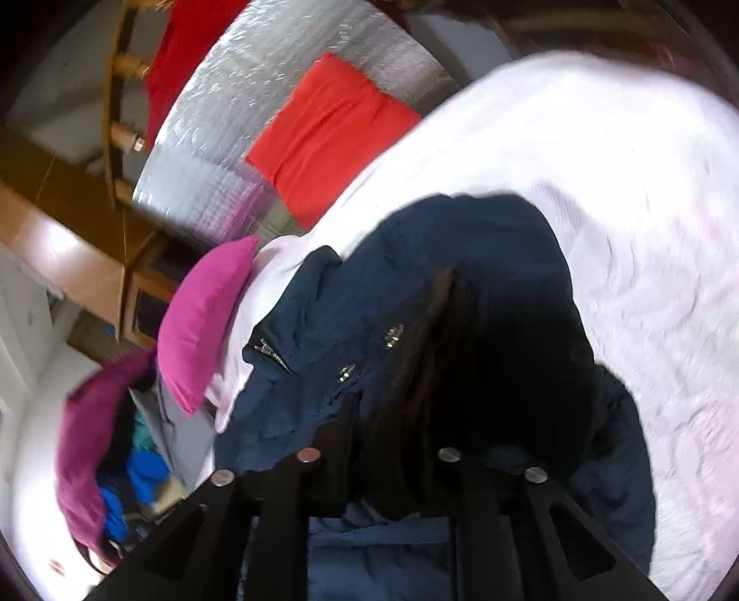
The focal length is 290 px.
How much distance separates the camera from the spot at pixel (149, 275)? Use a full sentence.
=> Relative to the camera, the spot at pixel (149, 275) sits at a depth of 72.3 cm.
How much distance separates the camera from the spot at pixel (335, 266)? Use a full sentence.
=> Relative to the camera, the spot at pixel (335, 266) sits at a depth of 30.5 cm.
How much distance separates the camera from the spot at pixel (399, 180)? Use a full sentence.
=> Relative to the camera, the spot at pixel (399, 180) sits at a depth of 35.4 cm.
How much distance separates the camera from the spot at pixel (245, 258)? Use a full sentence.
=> Relative to the camera, the spot at pixel (245, 258) sits at a depth of 48.5 cm.
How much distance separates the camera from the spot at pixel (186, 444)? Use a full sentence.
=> Relative to the camera, the spot at pixel (186, 444) sits at a depth of 58.4 cm.
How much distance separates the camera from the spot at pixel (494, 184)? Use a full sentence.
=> Relative to the camera, the spot at pixel (494, 184) sits at a depth of 20.8 cm.
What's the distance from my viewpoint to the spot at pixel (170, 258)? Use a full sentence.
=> The range from the camera to the spot at pixel (170, 258) is 81.4 cm.
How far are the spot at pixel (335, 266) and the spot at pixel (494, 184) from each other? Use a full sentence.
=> The distance separating the spot at pixel (335, 266) and the spot at pixel (494, 184) is roughly 18.5 cm.
